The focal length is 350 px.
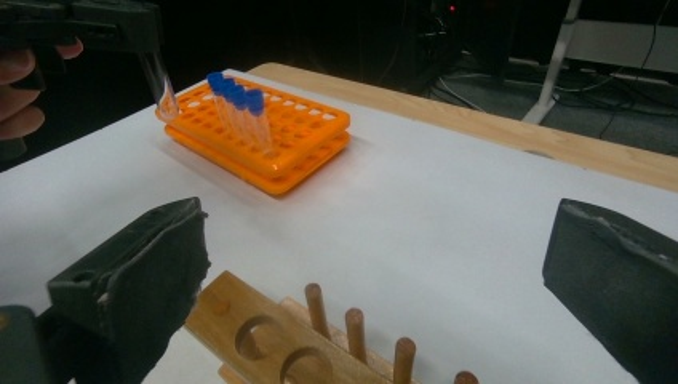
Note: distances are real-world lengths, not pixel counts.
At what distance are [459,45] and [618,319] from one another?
7.306ft

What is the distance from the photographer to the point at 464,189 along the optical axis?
1.151 feet

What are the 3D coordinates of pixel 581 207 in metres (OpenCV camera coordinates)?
(0.054, 0.003, 0.077)

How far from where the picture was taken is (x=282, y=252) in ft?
1.03

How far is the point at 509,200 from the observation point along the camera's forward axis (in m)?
0.33

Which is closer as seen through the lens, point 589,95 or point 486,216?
point 486,216

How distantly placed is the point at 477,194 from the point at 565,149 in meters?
0.16

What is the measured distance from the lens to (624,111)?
151.4 centimetres

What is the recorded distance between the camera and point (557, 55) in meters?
1.41

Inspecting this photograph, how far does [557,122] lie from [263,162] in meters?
1.57

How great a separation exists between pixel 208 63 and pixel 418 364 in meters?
1.35

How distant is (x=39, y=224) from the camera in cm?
37.2

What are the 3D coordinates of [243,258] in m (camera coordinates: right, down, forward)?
(-0.084, 0.059, 0.311)

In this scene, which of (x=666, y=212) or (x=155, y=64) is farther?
(x=666, y=212)

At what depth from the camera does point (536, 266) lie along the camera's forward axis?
0.908ft

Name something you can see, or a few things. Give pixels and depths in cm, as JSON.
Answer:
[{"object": "wooden rack", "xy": [264, 336], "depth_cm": 17.0}]

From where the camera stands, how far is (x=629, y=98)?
5.172 ft

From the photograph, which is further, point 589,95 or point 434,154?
point 589,95
